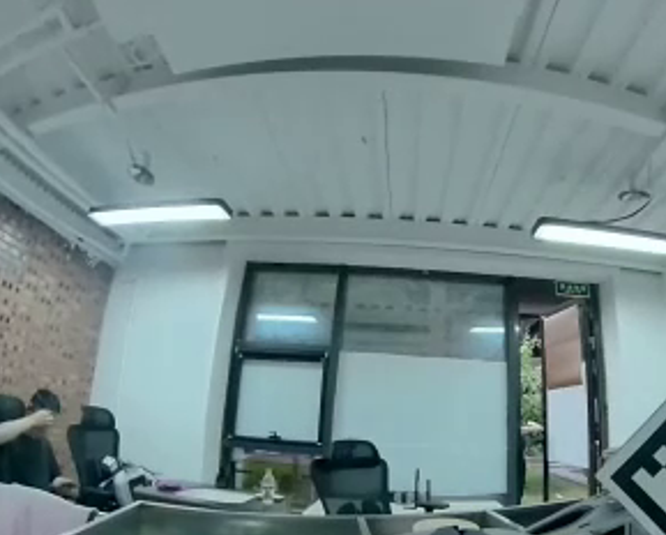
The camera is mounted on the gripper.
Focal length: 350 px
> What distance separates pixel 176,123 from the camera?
Approximately 250.4 centimeters.
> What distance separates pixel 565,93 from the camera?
Approximately 149.7 centimeters.
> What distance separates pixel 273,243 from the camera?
Approximately 362.3 centimeters.
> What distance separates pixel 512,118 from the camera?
Approximately 194.4 centimeters.
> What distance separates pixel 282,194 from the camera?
Approximately 315.6 centimeters.
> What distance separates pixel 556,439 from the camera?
Approximately 242.1 centimeters.
